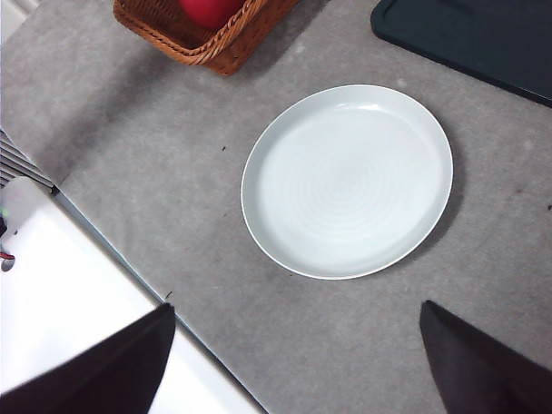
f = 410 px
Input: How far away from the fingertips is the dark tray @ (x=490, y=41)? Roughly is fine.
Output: about 35 centimeters
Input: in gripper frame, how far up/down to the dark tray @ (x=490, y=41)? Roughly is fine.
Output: up: 9 centimeters
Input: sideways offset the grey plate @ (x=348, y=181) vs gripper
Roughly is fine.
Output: right: 4 centimeters
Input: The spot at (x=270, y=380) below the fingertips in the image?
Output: yes
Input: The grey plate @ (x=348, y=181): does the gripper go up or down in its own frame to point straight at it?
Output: down
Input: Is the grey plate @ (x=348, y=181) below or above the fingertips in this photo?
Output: above
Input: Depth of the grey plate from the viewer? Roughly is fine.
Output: about 37 centimeters
